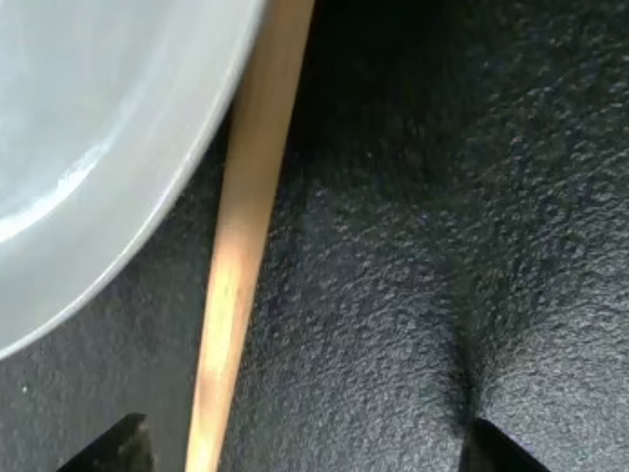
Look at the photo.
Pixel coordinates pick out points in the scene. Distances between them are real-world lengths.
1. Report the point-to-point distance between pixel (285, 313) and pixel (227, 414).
26 mm
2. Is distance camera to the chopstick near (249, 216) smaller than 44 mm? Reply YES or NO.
NO
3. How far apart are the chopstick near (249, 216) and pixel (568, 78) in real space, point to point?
48 mm
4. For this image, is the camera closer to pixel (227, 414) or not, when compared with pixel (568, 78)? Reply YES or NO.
NO
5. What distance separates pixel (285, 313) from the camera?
96 mm
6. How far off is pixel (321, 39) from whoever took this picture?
77 mm
